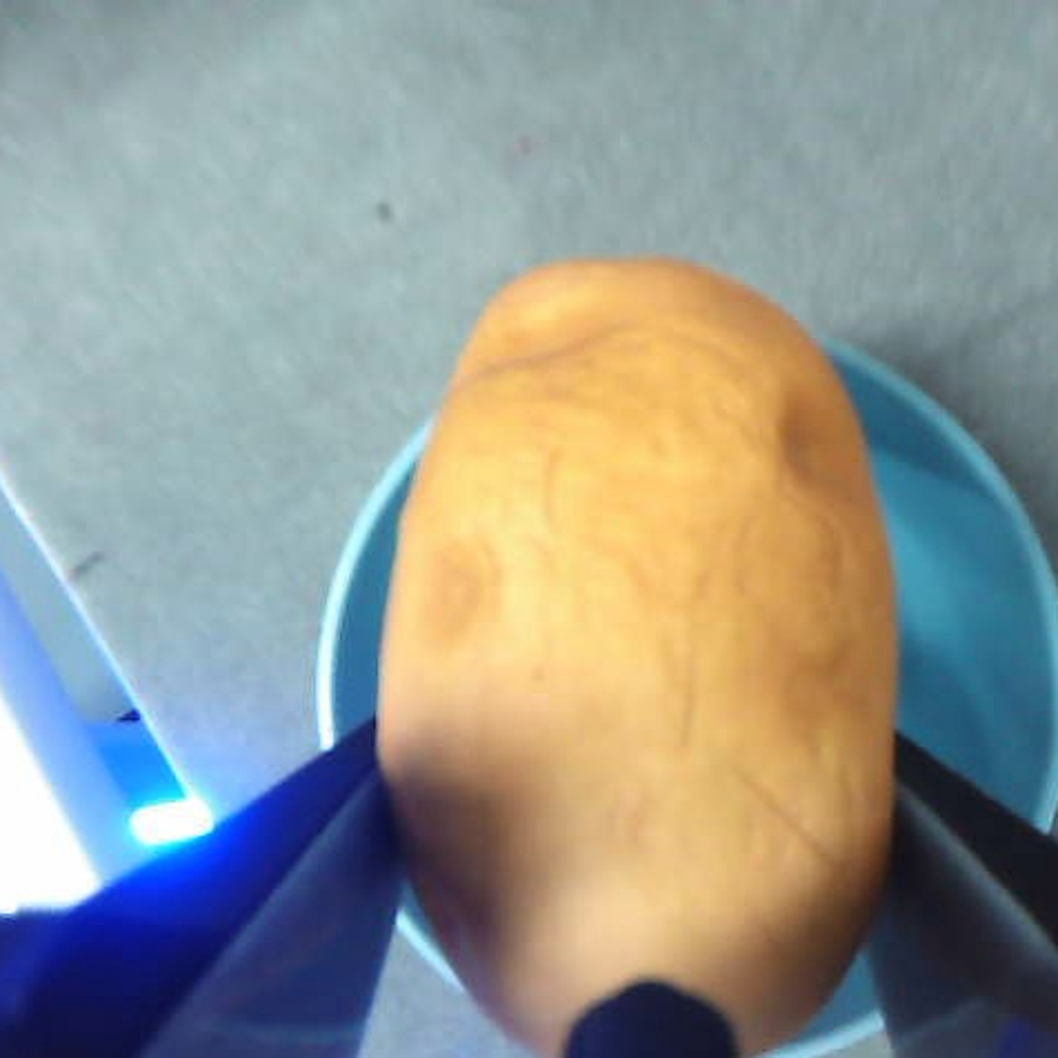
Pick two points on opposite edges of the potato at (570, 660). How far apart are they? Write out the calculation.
Actual span ≈ 5.1 cm
Edge pixels: (381, 660), (896, 660)
Apparent span = 896 − 381 = 515 px
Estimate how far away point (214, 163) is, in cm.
24.3
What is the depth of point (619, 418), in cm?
9.1
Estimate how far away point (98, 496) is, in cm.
23.9
